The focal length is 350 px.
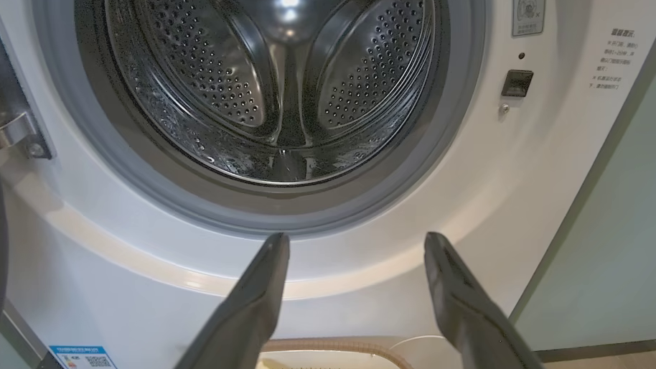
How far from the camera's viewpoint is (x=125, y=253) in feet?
1.186

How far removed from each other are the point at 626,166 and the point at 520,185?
0.350 feet

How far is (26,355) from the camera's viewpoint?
0.472m

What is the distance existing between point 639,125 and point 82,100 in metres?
0.457

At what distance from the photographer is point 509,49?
259 millimetres

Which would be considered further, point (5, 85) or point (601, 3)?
point (5, 85)

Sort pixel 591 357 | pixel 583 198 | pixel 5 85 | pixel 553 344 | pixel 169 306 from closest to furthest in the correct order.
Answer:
pixel 5 85, pixel 583 198, pixel 169 306, pixel 553 344, pixel 591 357

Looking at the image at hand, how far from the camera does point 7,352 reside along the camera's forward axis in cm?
45.7

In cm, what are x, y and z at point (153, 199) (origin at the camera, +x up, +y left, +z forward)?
(-1.5, 16.1, 33.8)

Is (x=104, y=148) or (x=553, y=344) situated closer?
(x=104, y=148)

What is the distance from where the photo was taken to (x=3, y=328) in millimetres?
433

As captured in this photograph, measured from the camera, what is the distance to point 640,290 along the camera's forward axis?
1.411 ft

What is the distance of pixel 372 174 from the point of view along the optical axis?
0.346 meters

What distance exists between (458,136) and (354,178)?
111mm

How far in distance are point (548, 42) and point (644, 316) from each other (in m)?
0.482

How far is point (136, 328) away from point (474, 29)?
470 millimetres

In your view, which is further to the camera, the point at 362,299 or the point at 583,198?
the point at 362,299

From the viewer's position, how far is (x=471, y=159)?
0.318m

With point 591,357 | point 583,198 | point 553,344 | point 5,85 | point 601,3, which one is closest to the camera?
point 601,3

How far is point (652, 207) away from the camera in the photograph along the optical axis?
13.41 inches

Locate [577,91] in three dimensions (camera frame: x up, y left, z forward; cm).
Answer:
(7.4, -19.6, 26.1)

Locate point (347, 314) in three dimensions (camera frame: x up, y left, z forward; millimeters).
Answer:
(-158, -23, 422)

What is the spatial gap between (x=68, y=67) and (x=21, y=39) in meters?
0.032
